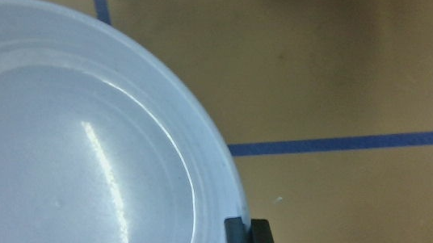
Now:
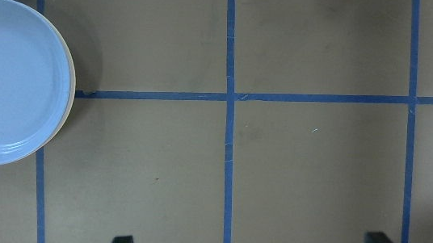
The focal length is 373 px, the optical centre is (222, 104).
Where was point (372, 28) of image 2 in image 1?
[366, 9]
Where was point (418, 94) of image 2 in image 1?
out of view
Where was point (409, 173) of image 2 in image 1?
out of view
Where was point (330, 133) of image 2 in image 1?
[303, 204]
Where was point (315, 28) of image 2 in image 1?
[254, 25]
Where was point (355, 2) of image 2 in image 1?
out of view
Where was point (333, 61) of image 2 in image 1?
[295, 82]
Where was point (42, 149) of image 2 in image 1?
out of view
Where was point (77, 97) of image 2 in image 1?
out of view
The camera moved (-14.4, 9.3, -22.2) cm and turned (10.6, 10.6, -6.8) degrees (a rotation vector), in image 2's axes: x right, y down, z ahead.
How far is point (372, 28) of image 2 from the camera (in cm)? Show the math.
In image 1: (366, 9)
Lens distortion: small
Without the rotation = (366, 9) rotated by (-10.6, -10.6, 6.8) degrees = (294, 95)
Disparity in x = 294 − 372 = -78 px
Pixels from centre = 294 − 222 = 72 px
Depth = (focal length × move right − pixels from centre × move ahead) / disparity = (373 × (-14.4) − 72 × (-22.2)) / (-78) = (-5371.2 − (-1598.4)) / (-78) = -3772.8 / (-78) = 48.4 cm
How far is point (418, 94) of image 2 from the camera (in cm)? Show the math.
In image 1: out of view, so can't triangulate
Estimated depth ≈ 49.3 cm
